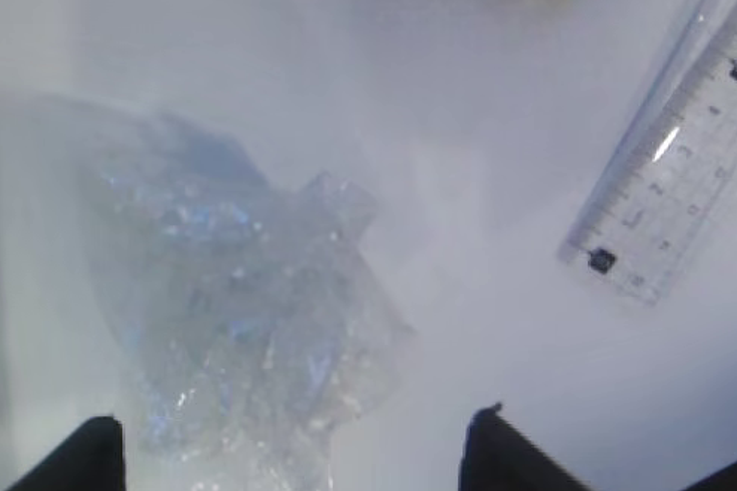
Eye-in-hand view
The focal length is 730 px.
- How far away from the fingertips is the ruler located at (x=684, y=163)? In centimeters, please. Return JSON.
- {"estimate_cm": 11.8}
